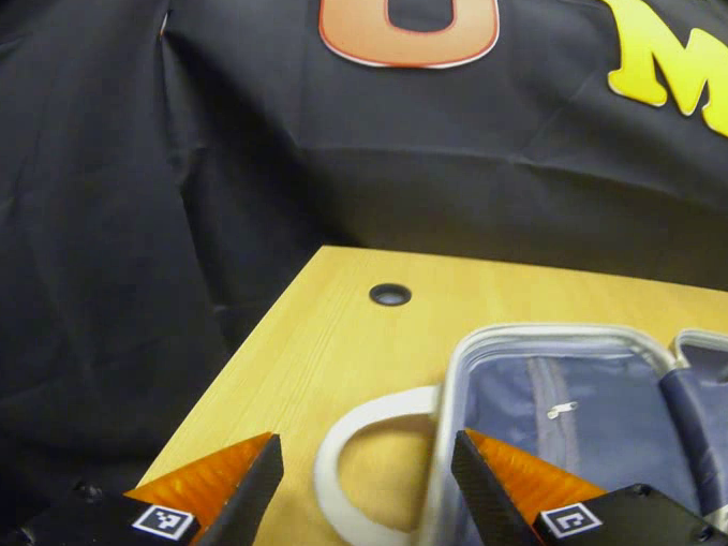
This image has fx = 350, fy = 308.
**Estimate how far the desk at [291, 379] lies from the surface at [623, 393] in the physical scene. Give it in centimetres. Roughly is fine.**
Roughly 26 cm.

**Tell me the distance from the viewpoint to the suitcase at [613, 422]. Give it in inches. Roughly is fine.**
Looks like 6 in.

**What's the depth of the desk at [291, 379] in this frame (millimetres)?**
It's about 258 mm away.

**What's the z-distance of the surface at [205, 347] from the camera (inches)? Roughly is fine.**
It's 22 in away.

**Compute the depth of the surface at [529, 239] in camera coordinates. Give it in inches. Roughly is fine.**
Roughly 18 in.

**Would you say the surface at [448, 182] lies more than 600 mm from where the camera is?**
no

